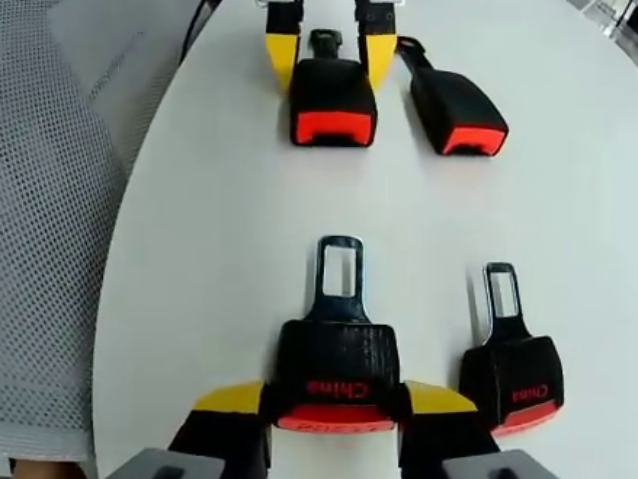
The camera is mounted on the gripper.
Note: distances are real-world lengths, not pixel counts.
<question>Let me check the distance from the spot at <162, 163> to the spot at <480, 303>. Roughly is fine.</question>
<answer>0.21 m</answer>
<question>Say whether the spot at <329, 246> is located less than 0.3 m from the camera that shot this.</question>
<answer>Yep</answer>
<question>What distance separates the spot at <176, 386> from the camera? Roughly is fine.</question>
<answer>0.12 m</answer>
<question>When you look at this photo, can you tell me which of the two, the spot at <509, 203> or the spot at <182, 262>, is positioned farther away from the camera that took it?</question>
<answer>The spot at <509, 203></answer>
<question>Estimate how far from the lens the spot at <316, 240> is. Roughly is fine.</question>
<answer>0.16 m</answer>
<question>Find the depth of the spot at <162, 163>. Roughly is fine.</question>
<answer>0.18 m</answer>
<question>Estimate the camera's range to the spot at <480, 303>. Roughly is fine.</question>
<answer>0.14 m</answer>
